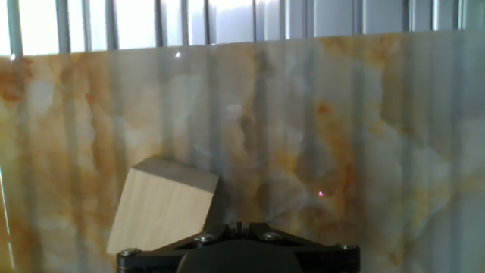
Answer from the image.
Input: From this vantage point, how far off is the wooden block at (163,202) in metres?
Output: I'd say 0.234 meters.
